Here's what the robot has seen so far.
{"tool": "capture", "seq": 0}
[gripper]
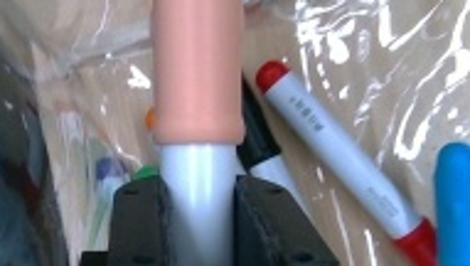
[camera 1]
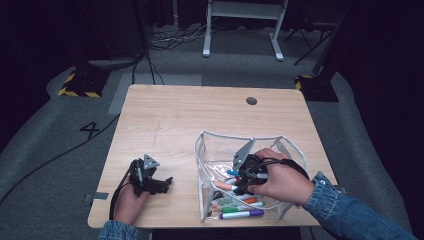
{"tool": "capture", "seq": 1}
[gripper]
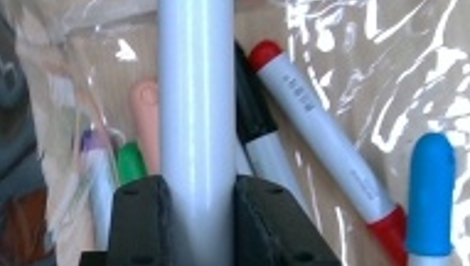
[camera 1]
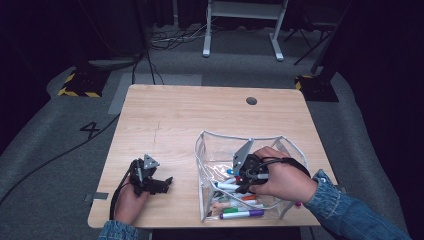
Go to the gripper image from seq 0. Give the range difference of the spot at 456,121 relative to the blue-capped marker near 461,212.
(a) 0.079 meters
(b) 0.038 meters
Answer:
b
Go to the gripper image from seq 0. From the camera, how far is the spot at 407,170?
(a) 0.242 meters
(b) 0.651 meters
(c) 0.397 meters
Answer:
a
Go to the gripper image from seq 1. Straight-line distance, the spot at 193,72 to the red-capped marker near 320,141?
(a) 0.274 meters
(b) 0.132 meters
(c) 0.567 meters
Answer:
b
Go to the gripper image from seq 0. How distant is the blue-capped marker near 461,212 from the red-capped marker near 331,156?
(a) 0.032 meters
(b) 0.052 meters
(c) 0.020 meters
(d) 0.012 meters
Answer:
b
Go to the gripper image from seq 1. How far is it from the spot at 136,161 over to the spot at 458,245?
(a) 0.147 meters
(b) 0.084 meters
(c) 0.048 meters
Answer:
a
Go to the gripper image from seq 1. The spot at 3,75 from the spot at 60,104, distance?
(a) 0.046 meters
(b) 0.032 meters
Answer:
b
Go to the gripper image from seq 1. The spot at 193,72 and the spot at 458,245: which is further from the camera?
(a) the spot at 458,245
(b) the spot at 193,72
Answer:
a
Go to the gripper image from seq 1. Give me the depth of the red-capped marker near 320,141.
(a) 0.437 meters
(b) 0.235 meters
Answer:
b
